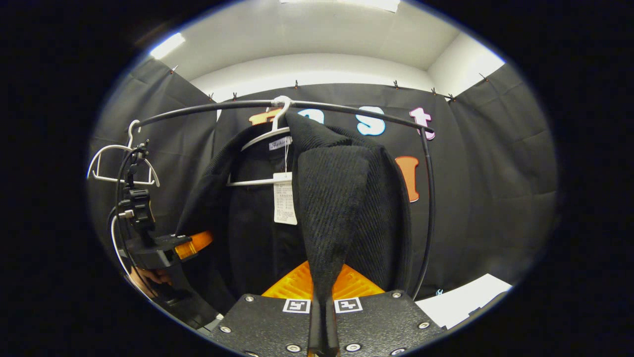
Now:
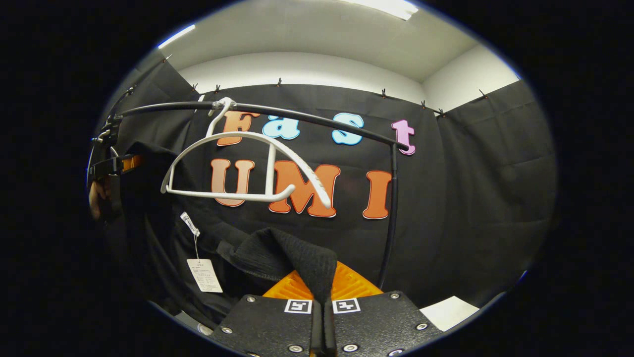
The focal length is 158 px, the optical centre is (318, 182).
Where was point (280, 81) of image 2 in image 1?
[297, 83]
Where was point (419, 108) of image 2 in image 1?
[431, 95]
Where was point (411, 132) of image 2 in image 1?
[428, 118]
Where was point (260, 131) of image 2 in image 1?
hidden
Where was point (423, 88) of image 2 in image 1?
[429, 76]
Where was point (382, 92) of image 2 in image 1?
[394, 84]
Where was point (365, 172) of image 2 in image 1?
[393, 159]
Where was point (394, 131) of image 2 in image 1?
[413, 119]
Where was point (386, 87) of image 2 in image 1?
[396, 79]
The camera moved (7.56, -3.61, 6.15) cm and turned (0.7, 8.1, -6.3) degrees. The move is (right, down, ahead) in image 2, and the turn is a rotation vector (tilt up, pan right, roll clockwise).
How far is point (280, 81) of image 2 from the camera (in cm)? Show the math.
Match in image 1: (297, 83)
Lens distortion: too large to triangulate
Estimated depth ~ 97.1 cm
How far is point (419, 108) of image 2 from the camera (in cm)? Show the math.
Match in image 1: (431, 95)
Lens distortion: too large to triangulate
Estimated depth ~ 94.6 cm
